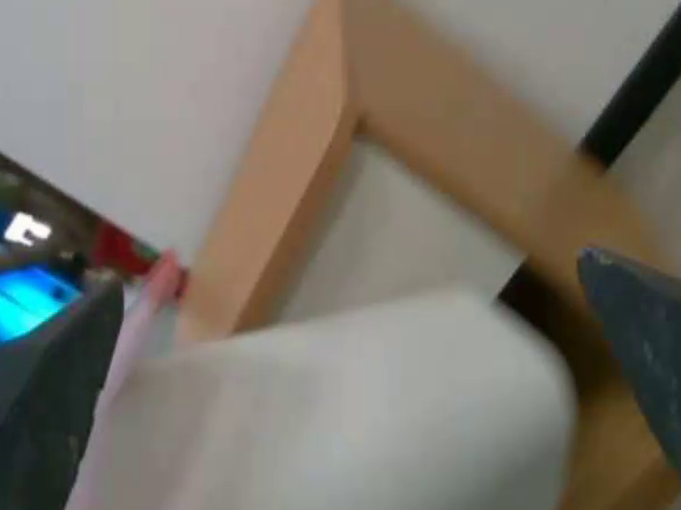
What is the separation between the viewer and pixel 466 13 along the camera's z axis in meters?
0.717

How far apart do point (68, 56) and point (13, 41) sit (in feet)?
0.232

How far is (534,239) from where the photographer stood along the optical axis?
1.438 feet

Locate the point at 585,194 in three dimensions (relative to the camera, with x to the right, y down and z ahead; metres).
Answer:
(0.262, -0.049, 0.617)

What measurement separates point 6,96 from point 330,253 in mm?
555

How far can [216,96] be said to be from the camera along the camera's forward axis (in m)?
0.740

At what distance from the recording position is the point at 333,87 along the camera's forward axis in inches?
16.29

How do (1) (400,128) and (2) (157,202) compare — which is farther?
(2) (157,202)

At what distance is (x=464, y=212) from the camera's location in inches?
16.87

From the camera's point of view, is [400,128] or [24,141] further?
[24,141]

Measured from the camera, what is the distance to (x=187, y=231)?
32.65 inches

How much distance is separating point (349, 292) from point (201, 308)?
0.237 meters

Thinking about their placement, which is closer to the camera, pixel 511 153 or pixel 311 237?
pixel 311 237

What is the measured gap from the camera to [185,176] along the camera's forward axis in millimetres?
789

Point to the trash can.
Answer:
(355, 462)

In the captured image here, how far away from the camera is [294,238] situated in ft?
1.310

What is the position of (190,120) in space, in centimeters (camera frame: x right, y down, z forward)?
(-20.7, -13.8, 75.3)

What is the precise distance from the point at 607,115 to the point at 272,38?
0.465 meters
